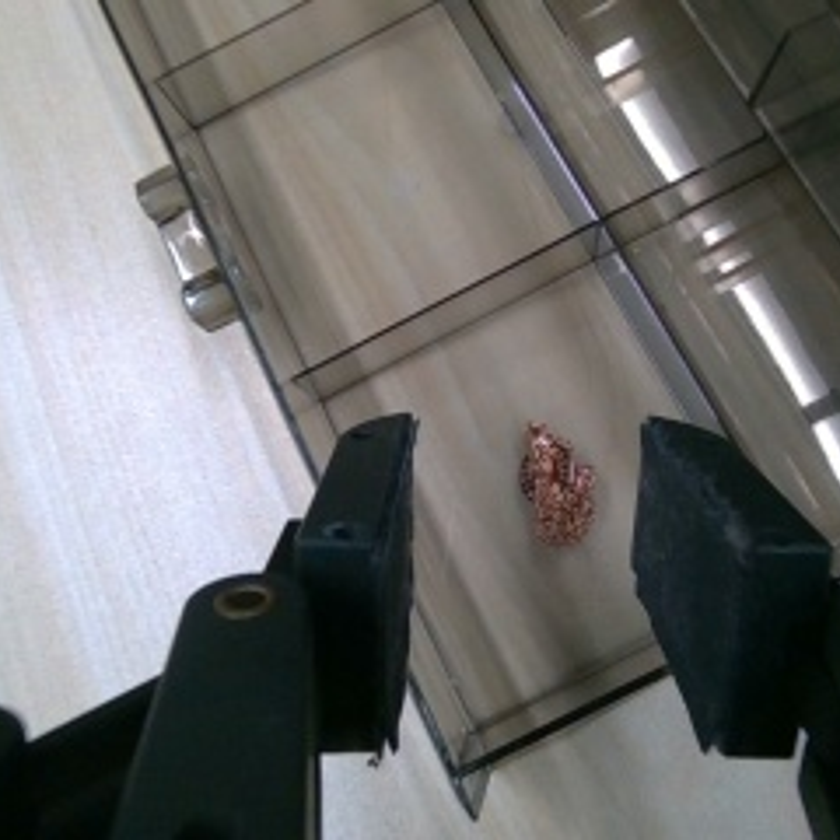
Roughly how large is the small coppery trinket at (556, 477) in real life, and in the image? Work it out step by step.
Real span ≈ 2.0 cm
Endpoints: (556, 439), (556, 544)
Span in the image = 544 − 439 = 105 px
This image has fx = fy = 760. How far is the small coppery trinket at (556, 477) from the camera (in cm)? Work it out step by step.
Distance = focal length × real span / span in the image = 760 × 2.0 / 105 = 14.5 cm
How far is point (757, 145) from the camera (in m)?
0.16
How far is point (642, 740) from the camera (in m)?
0.14
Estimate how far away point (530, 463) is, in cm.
14.7
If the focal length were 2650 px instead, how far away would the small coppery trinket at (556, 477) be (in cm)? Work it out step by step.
Distance = focal length × real span / span in the image = 2650 × 2.0 / 105 = 50.5 cm
